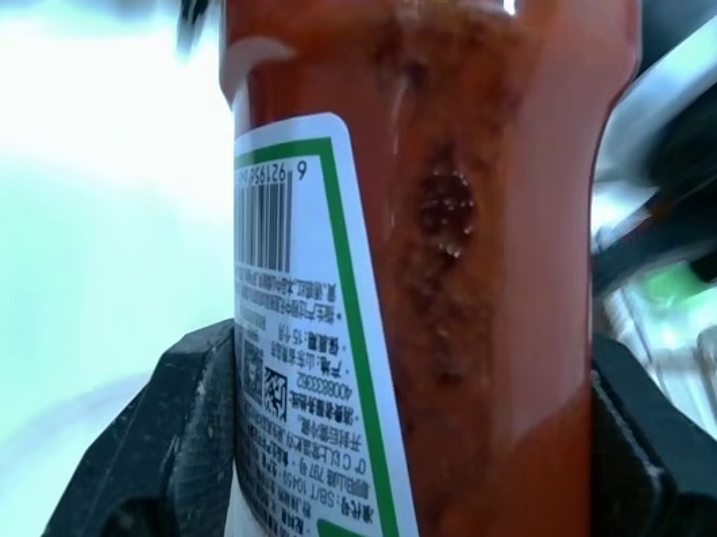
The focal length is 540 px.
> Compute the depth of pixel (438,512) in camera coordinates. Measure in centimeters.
6.1 centimeters from the camera.
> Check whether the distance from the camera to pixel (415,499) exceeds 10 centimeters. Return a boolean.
False
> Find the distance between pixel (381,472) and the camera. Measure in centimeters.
About 6.2 centimeters.
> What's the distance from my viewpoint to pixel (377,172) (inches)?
Looks like 2.4 inches.
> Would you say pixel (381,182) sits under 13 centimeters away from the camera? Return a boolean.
True
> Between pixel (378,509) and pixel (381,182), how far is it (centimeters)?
Roughly 3.8 centimeters.
